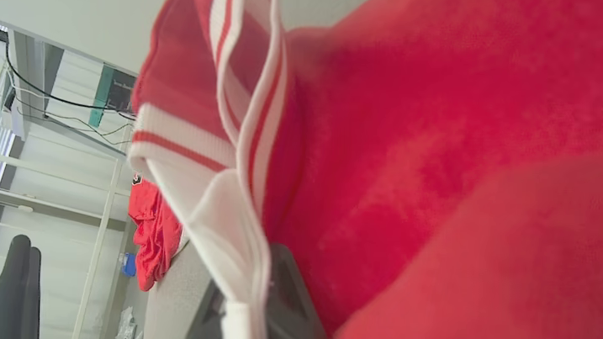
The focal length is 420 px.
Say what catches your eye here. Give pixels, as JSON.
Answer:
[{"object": "red garment", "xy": [554, 223]}]

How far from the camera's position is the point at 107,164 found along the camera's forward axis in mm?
2278

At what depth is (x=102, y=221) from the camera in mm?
2233

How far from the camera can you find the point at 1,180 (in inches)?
80.14

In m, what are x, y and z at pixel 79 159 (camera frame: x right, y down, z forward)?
(-1.262, -0.059, 2.227)

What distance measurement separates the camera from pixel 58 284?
2.077 meters

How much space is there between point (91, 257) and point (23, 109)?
3.712 feet

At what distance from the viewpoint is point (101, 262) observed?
86.34 inches

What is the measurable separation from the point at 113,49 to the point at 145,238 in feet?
2.488

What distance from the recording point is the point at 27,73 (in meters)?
1.132

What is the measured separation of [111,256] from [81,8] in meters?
1.684

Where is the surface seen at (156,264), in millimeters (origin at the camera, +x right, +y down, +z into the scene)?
(-165, 108, 452)

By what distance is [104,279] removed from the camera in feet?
7.187

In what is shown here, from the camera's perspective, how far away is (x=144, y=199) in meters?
0.476
